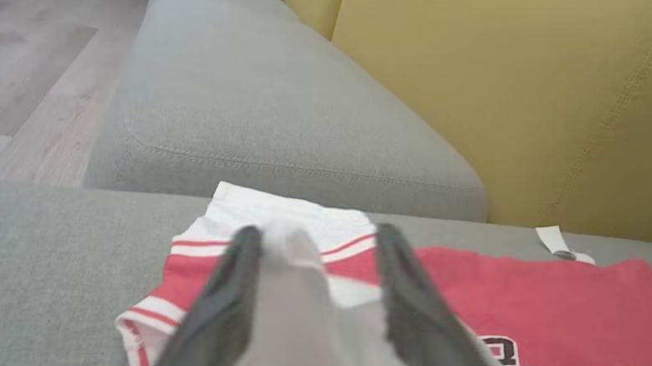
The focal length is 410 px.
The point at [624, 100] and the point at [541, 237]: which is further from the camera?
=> point at [624, 100]
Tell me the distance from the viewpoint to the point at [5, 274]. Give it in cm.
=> 19.9
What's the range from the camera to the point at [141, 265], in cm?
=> 23.0
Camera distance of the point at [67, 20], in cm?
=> 194.8
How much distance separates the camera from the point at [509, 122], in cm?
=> 68.3
